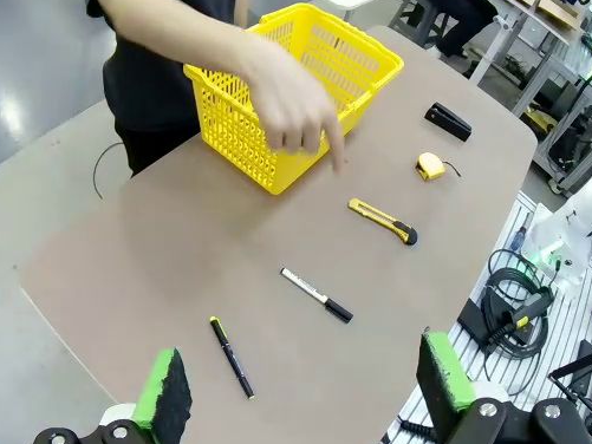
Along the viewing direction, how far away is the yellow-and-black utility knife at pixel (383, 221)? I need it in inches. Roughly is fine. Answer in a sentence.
The yellow-and-black utility knife at pixel (383, 221) lies at roughly 31 in from the camera.
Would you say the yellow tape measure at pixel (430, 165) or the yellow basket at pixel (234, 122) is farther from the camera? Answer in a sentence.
Of the two, the yellow tape measure at pixel (430, 165) and the yellow basket at pixel (234, 122), the farther is the yellow tape measure.
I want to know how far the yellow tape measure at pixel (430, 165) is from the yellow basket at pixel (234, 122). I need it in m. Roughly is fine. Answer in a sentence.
Measured point to point, the yellow tape measure at pixel (430, 165) and the yellow basket at pixel (234, 122) are 0.45 m apart.
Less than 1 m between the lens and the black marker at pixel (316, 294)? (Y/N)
Y
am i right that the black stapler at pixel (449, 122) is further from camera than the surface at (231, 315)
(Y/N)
Y
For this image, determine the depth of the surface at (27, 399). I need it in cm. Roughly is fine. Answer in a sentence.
The surface at (27, 399) lies at roughly 118 cm from the camera.
